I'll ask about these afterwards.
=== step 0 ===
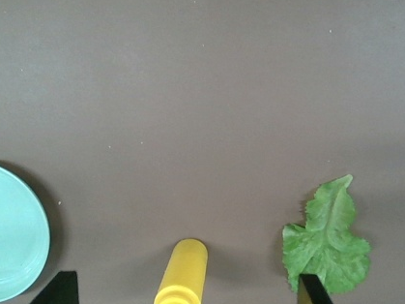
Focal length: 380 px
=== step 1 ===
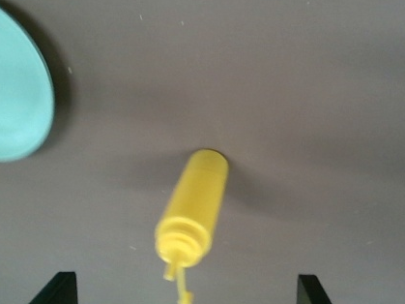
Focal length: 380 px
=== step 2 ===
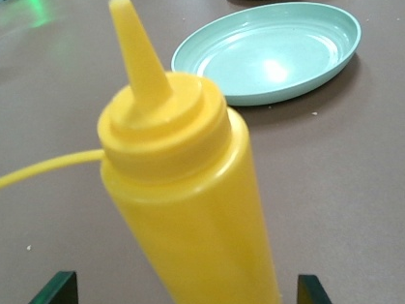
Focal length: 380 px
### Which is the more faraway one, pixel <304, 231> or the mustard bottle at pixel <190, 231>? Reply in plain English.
The more distant is pixel <304, 231>.

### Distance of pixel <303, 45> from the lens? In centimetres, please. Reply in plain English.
Roughly 40.3cm.

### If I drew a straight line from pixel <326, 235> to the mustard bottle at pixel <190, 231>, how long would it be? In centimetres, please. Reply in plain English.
About 15.2cm, straight-line.

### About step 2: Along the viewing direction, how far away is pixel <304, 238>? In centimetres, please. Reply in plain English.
Pixel <304, 238> sits about 23.5cm away.

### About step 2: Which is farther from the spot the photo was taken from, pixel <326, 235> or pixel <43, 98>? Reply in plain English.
Pixel <43, 98> is the farther one.

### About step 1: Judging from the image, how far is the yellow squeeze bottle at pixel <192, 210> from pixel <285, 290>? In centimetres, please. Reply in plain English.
Roughly 25.8cm in a straight line.

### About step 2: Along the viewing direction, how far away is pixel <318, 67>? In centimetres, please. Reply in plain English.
Looks like 36.0cm.

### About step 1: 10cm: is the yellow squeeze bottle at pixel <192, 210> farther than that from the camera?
yes

